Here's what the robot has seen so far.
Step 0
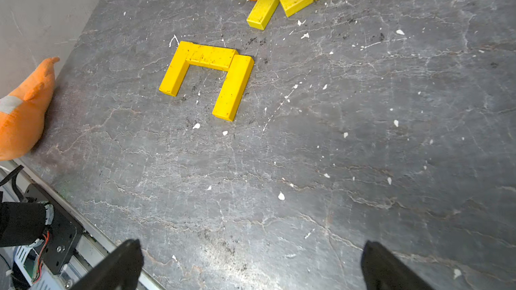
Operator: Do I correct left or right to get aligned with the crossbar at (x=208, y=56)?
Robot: Left.
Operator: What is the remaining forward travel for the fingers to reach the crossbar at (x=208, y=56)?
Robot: 11.7 inches.
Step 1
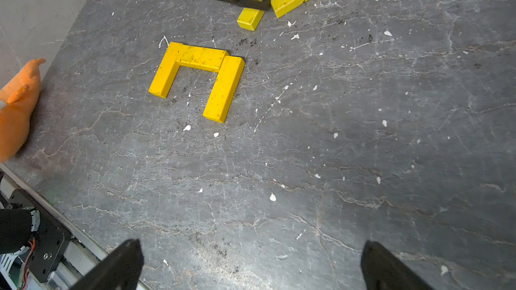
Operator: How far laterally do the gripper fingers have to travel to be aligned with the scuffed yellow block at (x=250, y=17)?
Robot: 0.3 inches left.
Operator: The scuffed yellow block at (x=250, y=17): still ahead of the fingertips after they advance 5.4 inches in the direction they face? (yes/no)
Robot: Yes.
